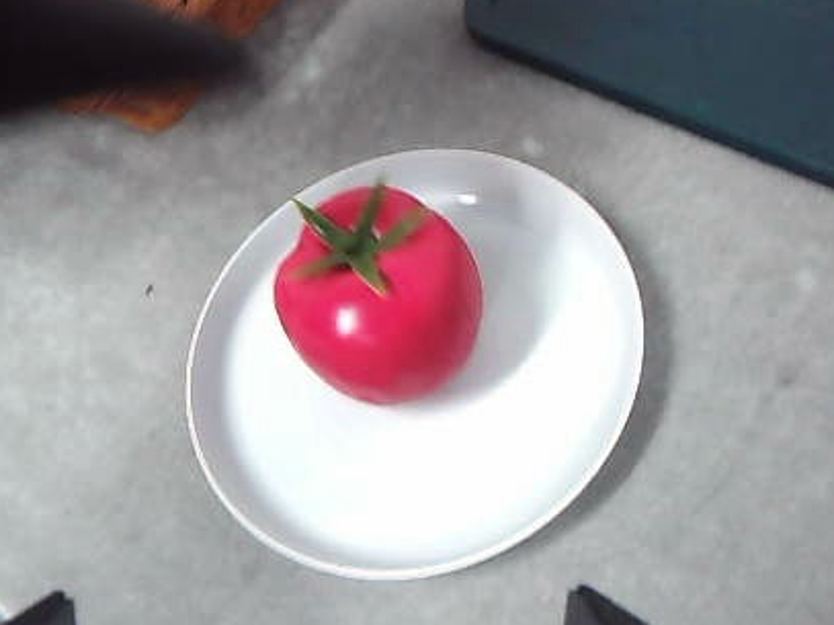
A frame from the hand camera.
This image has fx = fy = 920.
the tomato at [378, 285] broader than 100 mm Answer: no
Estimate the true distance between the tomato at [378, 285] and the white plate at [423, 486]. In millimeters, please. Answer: 83
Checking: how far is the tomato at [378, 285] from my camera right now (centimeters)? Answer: 32.7
